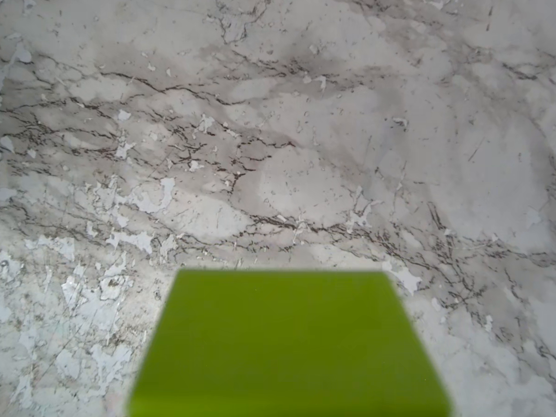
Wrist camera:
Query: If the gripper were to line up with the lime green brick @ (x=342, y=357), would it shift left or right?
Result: right
